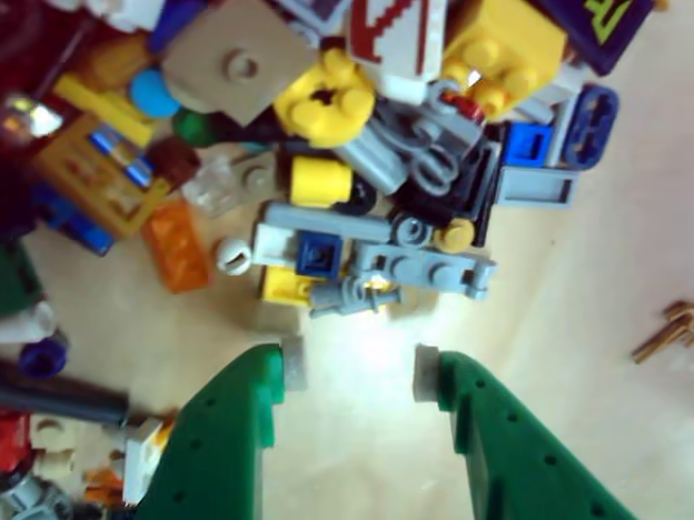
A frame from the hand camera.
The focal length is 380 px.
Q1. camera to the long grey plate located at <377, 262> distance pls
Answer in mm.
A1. 94

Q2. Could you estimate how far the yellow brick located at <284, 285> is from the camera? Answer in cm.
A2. 9.4

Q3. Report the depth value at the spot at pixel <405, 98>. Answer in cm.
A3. 7.1

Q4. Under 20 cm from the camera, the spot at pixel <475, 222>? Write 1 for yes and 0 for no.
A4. 1

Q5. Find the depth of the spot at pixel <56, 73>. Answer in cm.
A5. 6.6

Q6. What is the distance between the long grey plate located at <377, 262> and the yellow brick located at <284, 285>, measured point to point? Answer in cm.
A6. 2.3

